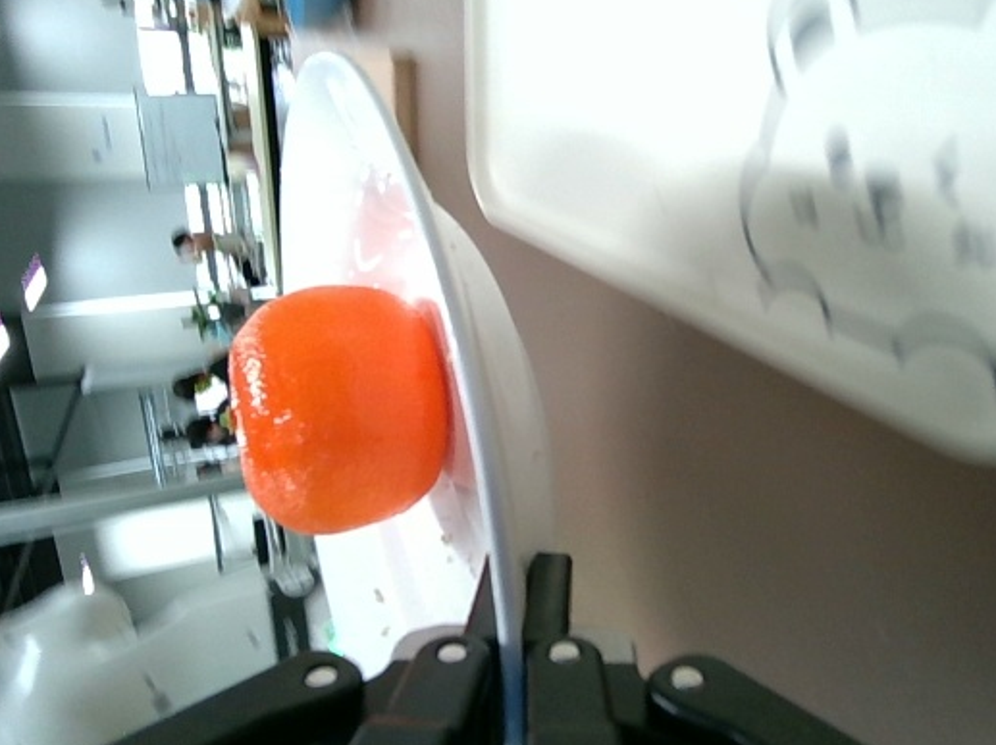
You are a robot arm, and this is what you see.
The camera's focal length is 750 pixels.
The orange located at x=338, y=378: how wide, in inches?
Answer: 2.2 inches
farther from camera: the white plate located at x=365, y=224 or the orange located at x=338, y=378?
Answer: the white plate
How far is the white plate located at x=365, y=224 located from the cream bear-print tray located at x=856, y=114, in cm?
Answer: 15.3 centimeters
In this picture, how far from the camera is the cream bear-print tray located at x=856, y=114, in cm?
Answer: 19.2 centimeters
